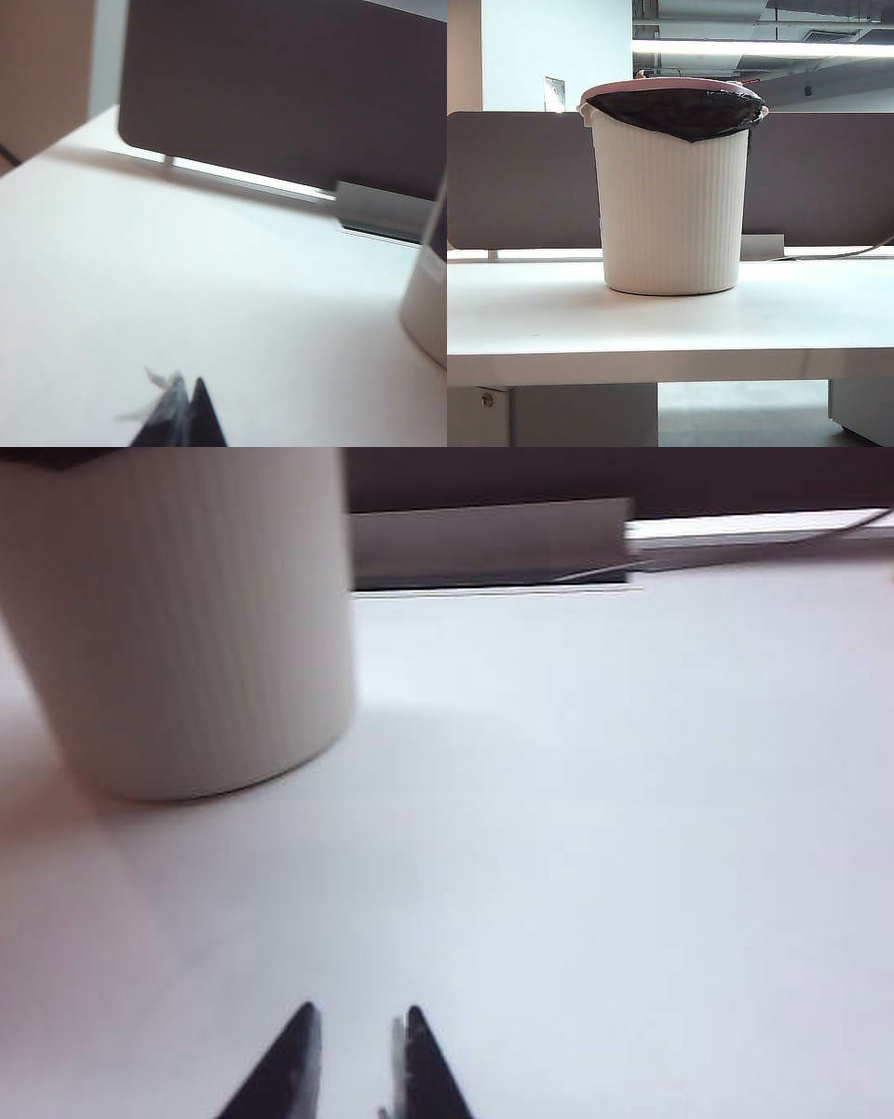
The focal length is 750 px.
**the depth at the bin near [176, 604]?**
374 millimeters.

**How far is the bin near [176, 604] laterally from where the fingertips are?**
120 millimeters to the left.

